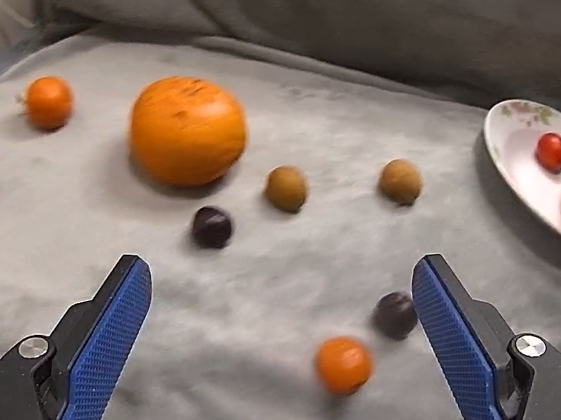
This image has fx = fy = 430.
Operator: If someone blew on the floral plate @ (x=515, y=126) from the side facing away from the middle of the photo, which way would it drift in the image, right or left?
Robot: left
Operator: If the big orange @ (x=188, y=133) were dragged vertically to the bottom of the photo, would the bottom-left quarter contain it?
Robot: yes
